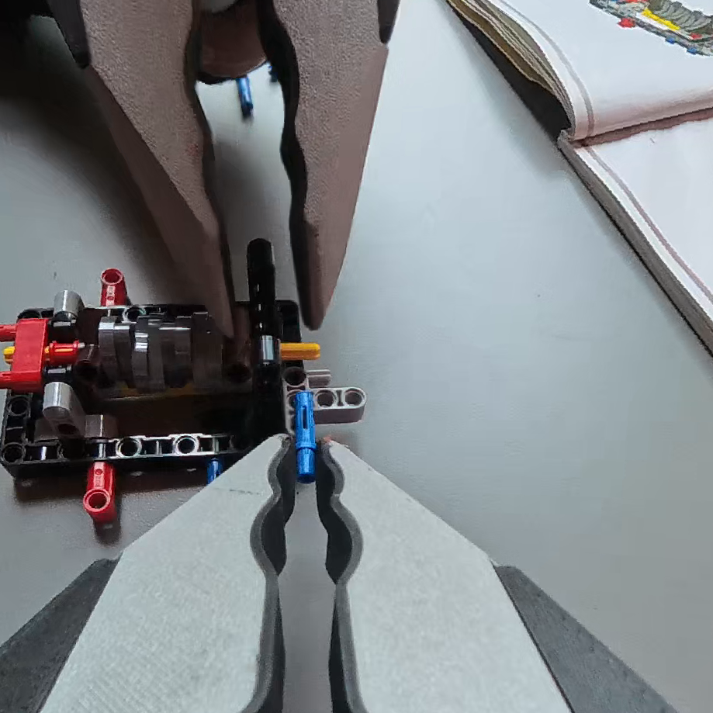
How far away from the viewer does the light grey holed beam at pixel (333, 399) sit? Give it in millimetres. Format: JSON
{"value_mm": 183}
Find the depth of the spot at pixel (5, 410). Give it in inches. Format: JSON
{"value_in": 6.8}
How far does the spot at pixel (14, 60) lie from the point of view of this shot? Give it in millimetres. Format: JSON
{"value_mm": 292}
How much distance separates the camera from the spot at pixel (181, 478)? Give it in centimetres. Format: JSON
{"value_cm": 17.7}
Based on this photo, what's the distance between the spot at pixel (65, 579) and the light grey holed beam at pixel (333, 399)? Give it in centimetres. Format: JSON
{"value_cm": 9.0}
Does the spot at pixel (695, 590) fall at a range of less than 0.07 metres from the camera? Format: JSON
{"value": false}
